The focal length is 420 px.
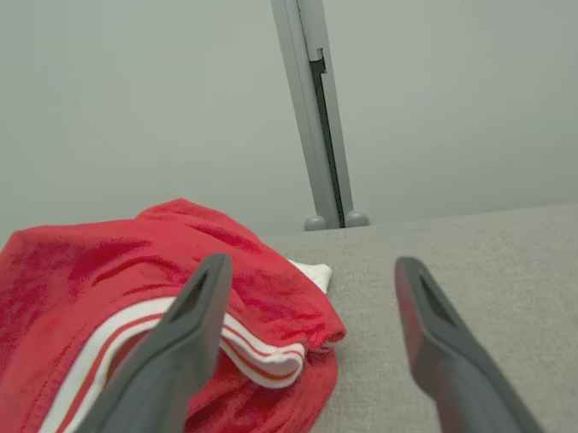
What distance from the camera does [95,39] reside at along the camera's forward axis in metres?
0.649

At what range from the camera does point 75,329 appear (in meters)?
0.170

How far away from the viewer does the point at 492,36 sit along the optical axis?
0.539 metres

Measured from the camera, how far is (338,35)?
0.579m

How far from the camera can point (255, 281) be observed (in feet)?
0.705

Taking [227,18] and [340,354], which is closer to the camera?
[340,354]

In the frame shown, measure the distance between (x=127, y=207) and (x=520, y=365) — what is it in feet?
2.294

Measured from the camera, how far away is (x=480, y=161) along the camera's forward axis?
24.12 inches

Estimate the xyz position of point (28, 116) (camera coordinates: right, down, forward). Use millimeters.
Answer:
(-429, -164, 724)

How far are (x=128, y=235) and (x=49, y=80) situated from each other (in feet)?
2.032

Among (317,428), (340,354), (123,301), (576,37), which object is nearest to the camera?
(123,301)

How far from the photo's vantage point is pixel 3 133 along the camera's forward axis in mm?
748

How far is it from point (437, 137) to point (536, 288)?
390 millimetres

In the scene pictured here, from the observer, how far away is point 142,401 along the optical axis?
67 mm

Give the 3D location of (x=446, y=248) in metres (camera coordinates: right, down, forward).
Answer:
(0.127, 0.025, 0.328)

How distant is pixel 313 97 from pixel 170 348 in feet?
1.944

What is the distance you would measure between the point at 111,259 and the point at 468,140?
55.0 centimetres

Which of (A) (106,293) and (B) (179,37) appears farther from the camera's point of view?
(B) (179,37)

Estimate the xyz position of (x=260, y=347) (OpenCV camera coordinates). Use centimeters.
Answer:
(-1.3, 5.9, 18.7)

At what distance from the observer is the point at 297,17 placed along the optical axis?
0.588m

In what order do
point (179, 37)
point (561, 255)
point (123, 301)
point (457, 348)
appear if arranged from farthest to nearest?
point (179, 37) → point (561, 255) → point (123, 301) → point (457, 348)

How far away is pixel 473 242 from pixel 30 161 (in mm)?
751

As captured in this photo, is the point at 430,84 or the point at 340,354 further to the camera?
the point at 430,84
